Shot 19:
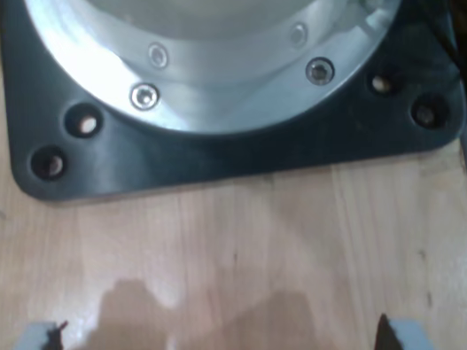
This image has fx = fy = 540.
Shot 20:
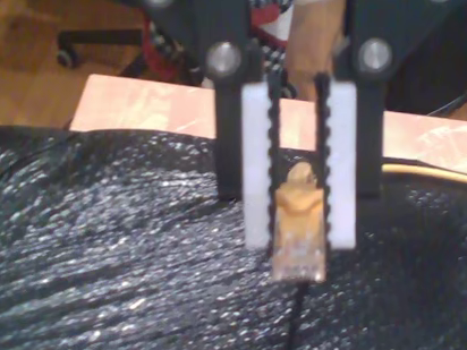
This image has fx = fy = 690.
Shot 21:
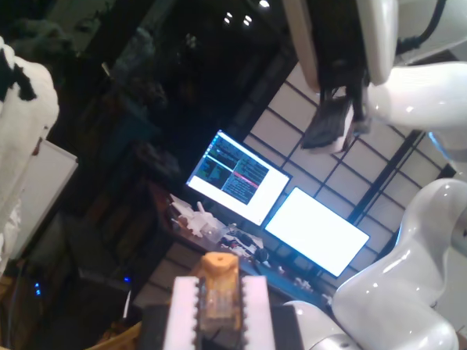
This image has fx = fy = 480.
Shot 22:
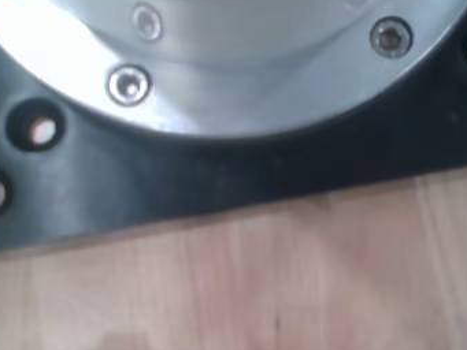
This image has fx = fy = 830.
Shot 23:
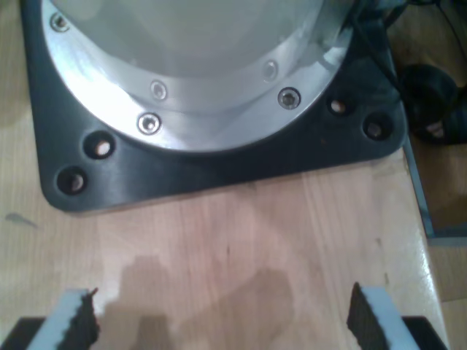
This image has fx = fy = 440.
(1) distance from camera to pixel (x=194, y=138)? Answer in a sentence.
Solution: It's about 16.6 cm away.
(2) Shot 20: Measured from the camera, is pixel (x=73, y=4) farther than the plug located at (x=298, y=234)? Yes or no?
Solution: yes
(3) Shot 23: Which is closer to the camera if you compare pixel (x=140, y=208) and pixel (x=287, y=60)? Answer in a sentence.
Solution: Pixel (x=287, y=60) sits closer.
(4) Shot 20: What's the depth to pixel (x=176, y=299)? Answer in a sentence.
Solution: I'd say 44.3 cm.
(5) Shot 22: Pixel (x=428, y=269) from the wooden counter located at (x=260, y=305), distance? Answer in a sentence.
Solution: It's about 3.6 cm.
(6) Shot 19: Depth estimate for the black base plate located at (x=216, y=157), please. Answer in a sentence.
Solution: That's 17.3 cm.
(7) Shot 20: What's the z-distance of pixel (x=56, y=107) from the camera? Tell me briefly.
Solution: About 173.2 cm.
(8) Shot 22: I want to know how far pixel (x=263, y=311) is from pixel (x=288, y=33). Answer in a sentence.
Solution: My estimate is 5.8 cm.
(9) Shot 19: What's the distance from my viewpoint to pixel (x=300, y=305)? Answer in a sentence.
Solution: Its depth is about 17.1 cm.
